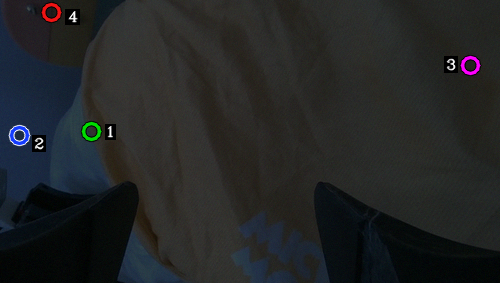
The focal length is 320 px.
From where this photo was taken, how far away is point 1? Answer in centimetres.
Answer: around 32 cm
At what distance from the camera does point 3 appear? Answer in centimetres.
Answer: around 21 cm
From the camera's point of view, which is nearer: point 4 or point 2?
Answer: point 4
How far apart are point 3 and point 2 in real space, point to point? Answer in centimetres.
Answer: around 92 cm
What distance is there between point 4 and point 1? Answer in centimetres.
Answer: around 45 cm
